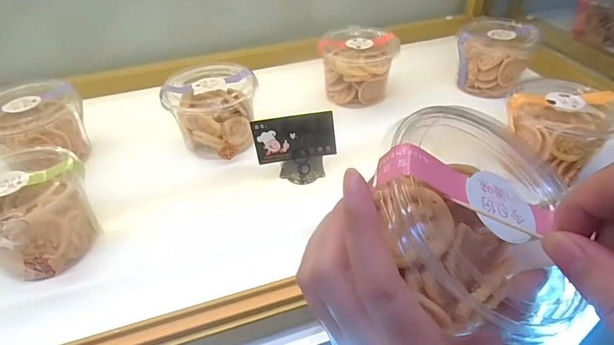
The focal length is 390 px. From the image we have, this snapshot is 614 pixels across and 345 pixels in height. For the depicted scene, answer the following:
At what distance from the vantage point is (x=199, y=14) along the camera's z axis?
0.97 metres

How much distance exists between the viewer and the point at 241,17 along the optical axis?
3.304ft

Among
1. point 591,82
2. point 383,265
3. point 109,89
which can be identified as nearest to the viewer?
point 383,265

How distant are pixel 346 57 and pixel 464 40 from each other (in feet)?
0.59

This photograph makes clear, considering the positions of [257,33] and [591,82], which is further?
[257,33]

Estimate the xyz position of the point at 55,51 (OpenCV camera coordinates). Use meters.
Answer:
(-0.541, -0.259, 0.841)

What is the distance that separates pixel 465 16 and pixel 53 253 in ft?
2.65

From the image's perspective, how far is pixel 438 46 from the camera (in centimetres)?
61.8

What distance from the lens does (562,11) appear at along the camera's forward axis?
3.445ft

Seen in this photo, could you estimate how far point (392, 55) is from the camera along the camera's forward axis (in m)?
0.58

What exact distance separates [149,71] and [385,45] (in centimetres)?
40.1

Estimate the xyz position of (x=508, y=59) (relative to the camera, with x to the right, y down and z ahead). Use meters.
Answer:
(0.295, -0.165, 0.572)

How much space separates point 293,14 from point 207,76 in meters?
0.60

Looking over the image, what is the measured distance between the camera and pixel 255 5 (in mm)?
1004

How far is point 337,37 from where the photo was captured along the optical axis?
59.9 cm

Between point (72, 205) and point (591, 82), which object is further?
point (591, 82)

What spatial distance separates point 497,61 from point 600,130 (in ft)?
0.66

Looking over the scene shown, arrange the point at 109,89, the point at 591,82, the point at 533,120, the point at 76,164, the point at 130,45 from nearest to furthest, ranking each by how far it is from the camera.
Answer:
the point at 76,164
the point at 533,120
the point at 591,82
the point at 109,89
the point at 130,45

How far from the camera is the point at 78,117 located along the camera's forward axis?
50.4 centimetres

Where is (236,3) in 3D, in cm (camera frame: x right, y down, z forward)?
(-17.9, -42.6, 98.8)

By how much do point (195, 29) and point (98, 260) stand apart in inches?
23.54

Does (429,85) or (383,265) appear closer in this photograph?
(383,265)

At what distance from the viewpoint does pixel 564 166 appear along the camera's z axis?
43.3 centimetres
